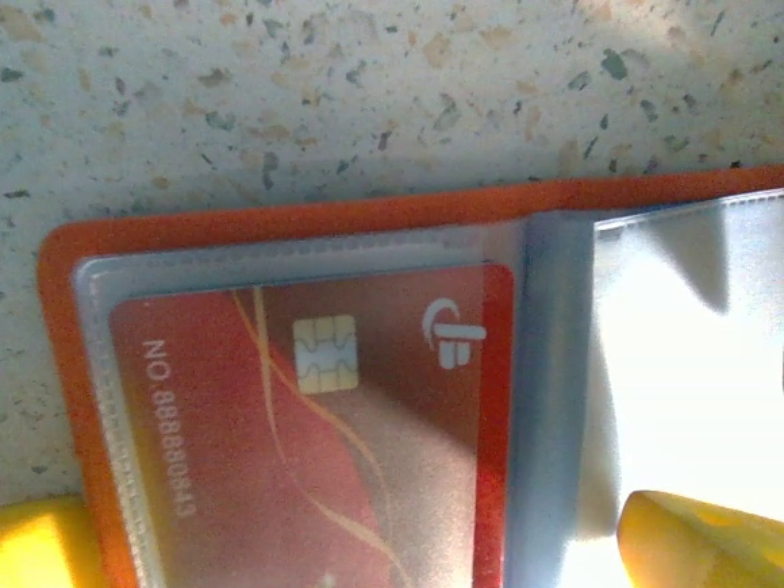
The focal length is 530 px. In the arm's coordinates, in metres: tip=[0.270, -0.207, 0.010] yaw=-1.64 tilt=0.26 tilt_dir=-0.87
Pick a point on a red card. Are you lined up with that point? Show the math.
Red card: at (311, 446)
Going straight down, the gripper lands at: (358, 517)
Offset right in the picture ≈ -0.008 m
Offset up in the picture ≈ 0.020 m
Picture right, in the arm's axes = (cos(yaw), sin(yaw)) = (cos(-1.64), sin(-1.64)) = (-0.069, -0.998)
Picture up, in the arm's axes = (-sin(yaw), cos(yaw)) = (0.998, -0.069)
Move = offset right * picture right + offset up * picture up = -0.008 * (-0.069, -0.998) + 0.020 * (0.998, -0.069) = (0.021, 0.007) m
Target = tip + move = (0.270, -0.207) + (0.021, 0.007) = (0.291, -0.200) m
Distance to move = sqrt(0.021^2 + 0.007^2) = 0.022 m
Lined up (within 0.02 m)? 0.022 >= 0.02, so no
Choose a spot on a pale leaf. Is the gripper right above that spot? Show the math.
Pale leaf: at (676, 352)
Going straight down, the gripper lands at: (358, 517)
Offset right in the picture ≈ 0.052 m
Offset up in the picture ≈ 0.031 m
Picture right, in the arm's axes = (cos(yaw), sin(yaw)) = (cos(-1.64), sin(-1.64)) = (-0.069, -0.998)
Picture up, in the arm's axes = (-sin(yaw), cos(yaw)) = (0.998, -0.069)
Move = offset right * picture right + offset up * picture up = 0.052 * (-0.069, -0.998) + 0.031 * (0.998, -0.069) = (0.027, -0.054) m
Target = tip + move = (0.270, -0.207) + (0.027, -0.054) = (0.297, -0.261) m
Distance to move = sqrt(0.027^2 + (-0.054)^2) = 0.060 m
Lined up (within 0.02 m)? 0.060 >= 0.02, so no
